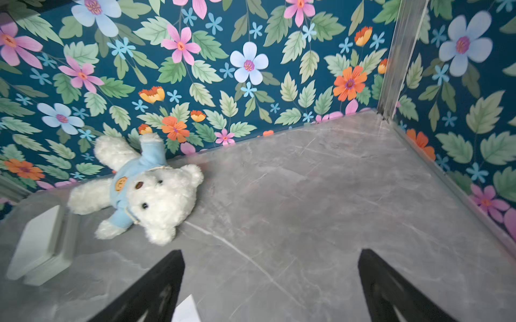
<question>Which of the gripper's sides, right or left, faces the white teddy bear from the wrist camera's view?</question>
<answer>left</answer>
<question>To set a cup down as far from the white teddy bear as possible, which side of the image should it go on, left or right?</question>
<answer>right</answer>
